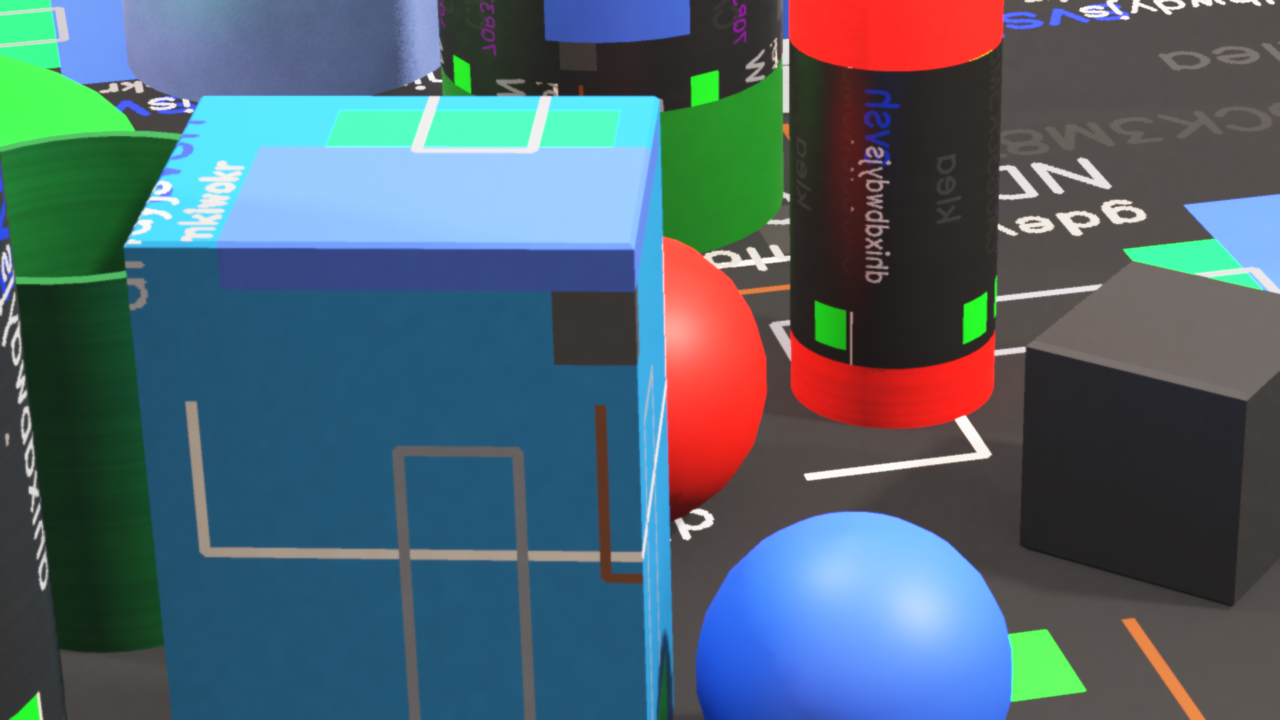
The camera depth at the cube at (1157,433) is 64.9 centimetres.
The estimated depth of the box at (408,408) from the camera is 52.7 centimetres.
In the depth comparison of the spot at (1085,456) and the spot at (482,433), the closer one is the spot at (482,433).
From where the picture was taken, the spot at (27,495) is about 52.9 centimetres away.
